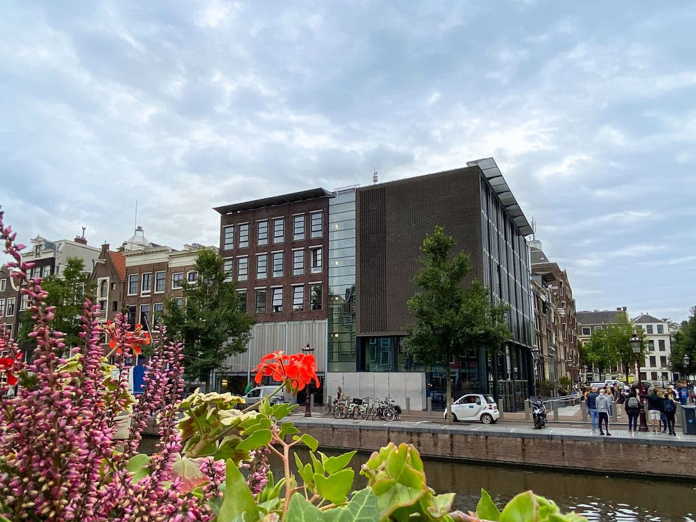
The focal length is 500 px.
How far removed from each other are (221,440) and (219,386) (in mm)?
30142

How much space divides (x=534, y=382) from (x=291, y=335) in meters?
21.8

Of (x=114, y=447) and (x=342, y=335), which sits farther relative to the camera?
(x=342, y=335)

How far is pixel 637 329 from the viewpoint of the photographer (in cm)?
5915

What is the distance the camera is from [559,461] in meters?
15.7

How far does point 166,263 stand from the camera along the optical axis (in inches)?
1465

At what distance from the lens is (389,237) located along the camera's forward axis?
110 feet

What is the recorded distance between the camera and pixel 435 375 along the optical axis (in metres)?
30.3

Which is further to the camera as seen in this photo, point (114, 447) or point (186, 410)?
point (186, 410)

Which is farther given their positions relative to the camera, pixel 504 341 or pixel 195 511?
pixel 504 341

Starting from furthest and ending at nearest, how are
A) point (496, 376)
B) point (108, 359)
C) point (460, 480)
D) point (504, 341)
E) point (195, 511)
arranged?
1. point (496, 376)
2. point (504, 341)
3. point (460, 480)
4. point (108, 359)
5. point (195, 511)

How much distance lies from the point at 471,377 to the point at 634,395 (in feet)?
41.5

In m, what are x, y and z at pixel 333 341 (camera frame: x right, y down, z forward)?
(-1.00, 5.37, 33.08)

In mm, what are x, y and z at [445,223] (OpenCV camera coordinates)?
(6117, -2311, 32188)

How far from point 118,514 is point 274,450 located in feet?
1.51

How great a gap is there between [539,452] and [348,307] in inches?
720

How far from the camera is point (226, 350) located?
28.4m

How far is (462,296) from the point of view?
951 inches

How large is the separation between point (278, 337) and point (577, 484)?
23338 mm

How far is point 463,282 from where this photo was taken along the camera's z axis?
1200 inches

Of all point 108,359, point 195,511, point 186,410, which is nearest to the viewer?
point 195,511

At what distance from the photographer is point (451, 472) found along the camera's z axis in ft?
50.9

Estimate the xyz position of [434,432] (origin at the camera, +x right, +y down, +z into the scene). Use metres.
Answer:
(3.12, 6.26, 18.16)
